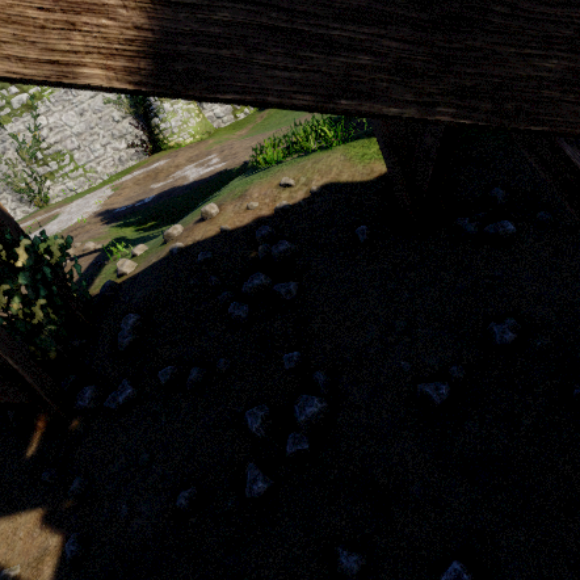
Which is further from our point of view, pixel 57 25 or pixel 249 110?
pixel 249 110

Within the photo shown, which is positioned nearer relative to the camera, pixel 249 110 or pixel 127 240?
pixel 127 240

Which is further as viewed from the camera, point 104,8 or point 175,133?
point 175,133

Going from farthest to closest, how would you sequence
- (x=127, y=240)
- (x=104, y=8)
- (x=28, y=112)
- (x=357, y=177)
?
(x=28, y=112) → (x=127, y=240) → (x=357, y=177) → (x=104, y=8)

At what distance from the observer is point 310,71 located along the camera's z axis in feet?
3.29

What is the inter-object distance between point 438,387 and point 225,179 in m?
12.5

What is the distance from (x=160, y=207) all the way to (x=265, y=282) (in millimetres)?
10532

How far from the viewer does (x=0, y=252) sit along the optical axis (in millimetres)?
5000

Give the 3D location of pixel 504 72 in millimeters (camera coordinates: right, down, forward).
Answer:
(579, -587, 1083)

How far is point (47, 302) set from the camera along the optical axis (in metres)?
5.64

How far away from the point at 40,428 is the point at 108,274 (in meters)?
3.18

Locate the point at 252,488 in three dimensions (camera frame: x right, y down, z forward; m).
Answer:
(-0.28, 1.53, 3.36)

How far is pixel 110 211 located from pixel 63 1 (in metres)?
16.7

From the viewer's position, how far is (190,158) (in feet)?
66.8

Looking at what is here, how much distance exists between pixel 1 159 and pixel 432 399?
94.0ft

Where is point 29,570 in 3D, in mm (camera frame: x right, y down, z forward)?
(-2238, 2401, 3824)

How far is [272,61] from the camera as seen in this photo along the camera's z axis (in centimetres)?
98

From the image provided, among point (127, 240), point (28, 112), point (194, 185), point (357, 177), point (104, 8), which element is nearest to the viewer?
point (104, 8)

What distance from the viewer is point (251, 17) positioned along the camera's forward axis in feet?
3.07

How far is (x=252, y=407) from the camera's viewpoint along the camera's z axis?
4037mm

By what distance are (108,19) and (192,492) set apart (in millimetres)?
3587

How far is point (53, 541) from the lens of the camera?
394 centimetres

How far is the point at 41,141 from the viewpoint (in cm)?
2437
